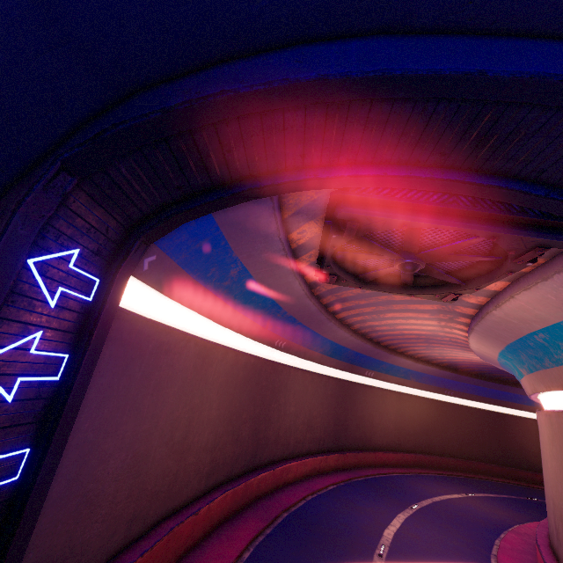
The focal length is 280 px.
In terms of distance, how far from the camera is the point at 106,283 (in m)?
5.39

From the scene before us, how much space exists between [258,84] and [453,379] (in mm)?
41240

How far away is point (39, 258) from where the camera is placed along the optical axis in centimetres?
408

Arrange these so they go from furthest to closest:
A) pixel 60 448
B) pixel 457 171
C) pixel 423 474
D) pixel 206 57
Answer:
pixel 423 474
pixel 457 171
pixel 60 448
pixel 206 57

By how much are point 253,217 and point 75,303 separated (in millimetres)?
4506

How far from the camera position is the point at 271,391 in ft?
60.6

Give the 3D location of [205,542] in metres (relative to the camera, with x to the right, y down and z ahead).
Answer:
(-3.07, 10.51, 11.34)

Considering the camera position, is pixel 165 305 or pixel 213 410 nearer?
pixel 165 305

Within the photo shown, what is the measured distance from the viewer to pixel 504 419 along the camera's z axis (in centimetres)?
3772

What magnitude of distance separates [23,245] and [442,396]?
44211 millimetres

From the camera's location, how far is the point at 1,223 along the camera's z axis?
3412 mm

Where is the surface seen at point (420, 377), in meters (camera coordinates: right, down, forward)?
(16.93, 11.77, 34.41)

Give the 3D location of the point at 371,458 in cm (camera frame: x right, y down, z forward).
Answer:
(911, 1791, 2844)

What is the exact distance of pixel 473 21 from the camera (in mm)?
4008

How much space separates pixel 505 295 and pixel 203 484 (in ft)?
47.8

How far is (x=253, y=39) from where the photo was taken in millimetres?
4016

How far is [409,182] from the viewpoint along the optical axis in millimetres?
6074

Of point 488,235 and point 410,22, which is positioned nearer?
point 410,22

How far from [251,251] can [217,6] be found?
6303 millimetres

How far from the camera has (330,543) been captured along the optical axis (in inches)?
524

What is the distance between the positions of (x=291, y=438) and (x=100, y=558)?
50.0 ft

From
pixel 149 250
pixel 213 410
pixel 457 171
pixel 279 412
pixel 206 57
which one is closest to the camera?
pixel 206 57

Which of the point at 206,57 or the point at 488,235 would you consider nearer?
the point at 206,57
